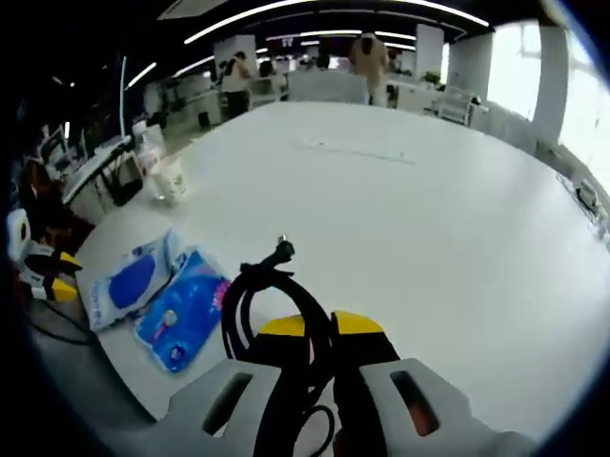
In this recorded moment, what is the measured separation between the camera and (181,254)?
0.733 ft

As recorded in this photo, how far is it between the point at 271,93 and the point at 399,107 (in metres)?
1.891

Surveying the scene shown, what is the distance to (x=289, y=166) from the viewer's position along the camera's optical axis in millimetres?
392

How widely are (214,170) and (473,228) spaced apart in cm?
51.4

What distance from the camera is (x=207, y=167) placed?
430 mm

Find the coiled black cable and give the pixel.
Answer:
(259,295)

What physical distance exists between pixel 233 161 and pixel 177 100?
4.809 metres

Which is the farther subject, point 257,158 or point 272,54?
point 272,54

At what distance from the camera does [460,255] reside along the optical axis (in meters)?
0.213

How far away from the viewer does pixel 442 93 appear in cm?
206.9

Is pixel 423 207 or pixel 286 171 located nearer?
pixel 423 207

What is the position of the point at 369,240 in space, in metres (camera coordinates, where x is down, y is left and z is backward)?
(0.021, -0.068, -0.244)

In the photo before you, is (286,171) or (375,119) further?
(375,119)

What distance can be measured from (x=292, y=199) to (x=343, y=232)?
103mm

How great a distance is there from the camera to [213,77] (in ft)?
9.894

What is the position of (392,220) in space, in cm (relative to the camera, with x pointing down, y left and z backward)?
(-0.5, -10.8, -26.7)

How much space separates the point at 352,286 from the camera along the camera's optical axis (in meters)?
0.201

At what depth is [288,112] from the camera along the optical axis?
2.453 feet
